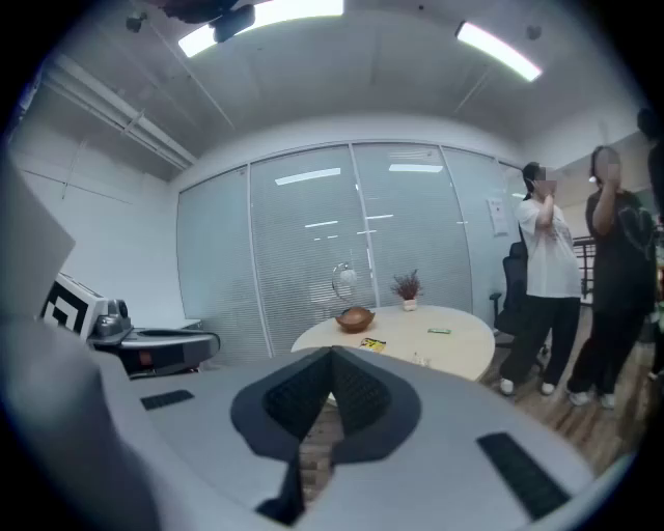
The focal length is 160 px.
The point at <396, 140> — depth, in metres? Depth: 1.308 metres.
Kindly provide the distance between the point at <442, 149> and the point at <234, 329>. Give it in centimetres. About 296.3 centimetres.
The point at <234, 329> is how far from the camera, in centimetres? Somewhere near 133.3 centimetres.
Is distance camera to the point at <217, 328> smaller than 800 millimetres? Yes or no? no
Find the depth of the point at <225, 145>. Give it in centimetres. Around 135.9 centimetres.
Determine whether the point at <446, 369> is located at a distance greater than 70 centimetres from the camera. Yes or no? no
